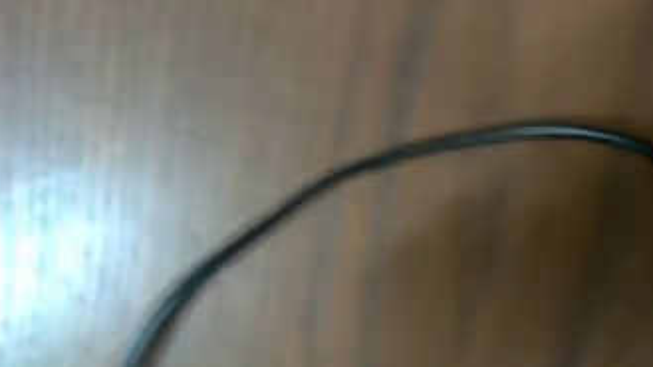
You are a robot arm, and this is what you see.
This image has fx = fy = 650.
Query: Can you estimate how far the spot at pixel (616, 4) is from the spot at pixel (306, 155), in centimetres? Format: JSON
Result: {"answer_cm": 10.6}
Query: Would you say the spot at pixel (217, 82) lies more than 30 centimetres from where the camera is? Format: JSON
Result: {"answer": false}
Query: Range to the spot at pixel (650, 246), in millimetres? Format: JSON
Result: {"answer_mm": 204}
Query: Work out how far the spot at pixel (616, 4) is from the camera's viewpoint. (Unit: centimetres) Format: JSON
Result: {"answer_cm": 20.2}
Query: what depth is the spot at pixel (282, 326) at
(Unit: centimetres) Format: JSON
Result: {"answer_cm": 20.2}
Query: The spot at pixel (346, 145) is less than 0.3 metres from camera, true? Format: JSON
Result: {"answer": true}
